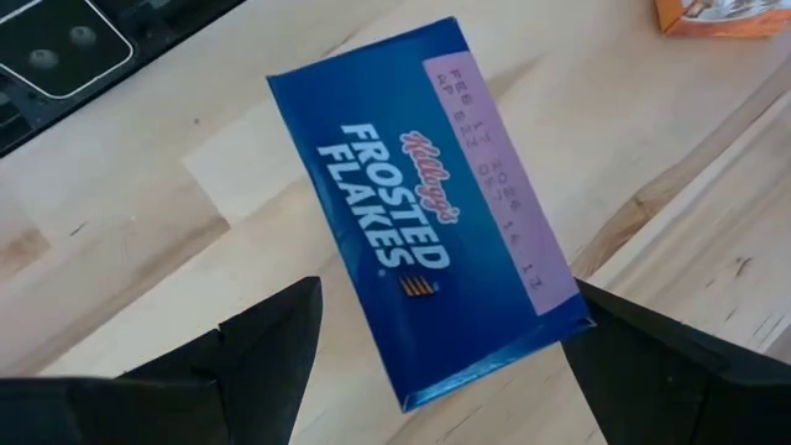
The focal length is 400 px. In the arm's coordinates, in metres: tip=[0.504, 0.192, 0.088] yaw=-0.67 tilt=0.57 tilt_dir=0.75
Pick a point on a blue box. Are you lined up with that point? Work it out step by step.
Blue box: at (467, 292)
Where the gripper would land: (442, 290)
Offset right in the picture: about -0.001 m
Offset up in the picture: about -0.002 m
Picture right, in the arm's axes = (cos(yaw), sin(yaw)) = (cos(-0.67), sin(-0.67)) = (0.784, -0.621)
Picture up, in the arm's axes = (-sin(yaw), cos(yaw)) = (0.621, 0.784)
Move = offset right * picture right + offset up * picture up = -0.001 * (0.784, -0.621) + (-0.002) * (0.621, 0.784) = (-0.002, -0.001) m
New position = tip + move = (0.504, 0.192) + (-0.002, -0.001) = (0.502, 0.191) m
Distance to move = sqrt((-0.002)^2 + (-0.001)^2) = 0.002 m
Lined up (within 0.02 m)? 0.002 < 0.02, so yes
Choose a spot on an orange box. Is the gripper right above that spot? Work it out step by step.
Orange box: at (707, 20)
Where the gripper would land: (442, 290)
Offset right in the picture: about 0.161 m
Offset up in the picture: about 0.147 m
Picture right, in the arm's axes = (cos(yaw), sin(yaw)) = (cos(-0.67), sin(-0.67)) = (0.784, -0.621)
Picture up, in the arm's axes = (-sin(yaw), cos(yaw)) = (0.621, 0.784)
Move = offset right * picture right + offset up * picture up = 0.161 * (0.784, -0.621) + 0.147 * (0.621, 0.784) = (0.218, 0.015) m
New position = tip + move = (0.504, 0.192) + (0.218, 0.015) = (0.722, 0.207) m
Distance to move = sqrt(0.218^2 + 0.015^2) = 0.219 m
Lined up (within 0.02 m)? 0.219 >= 0.02, so no
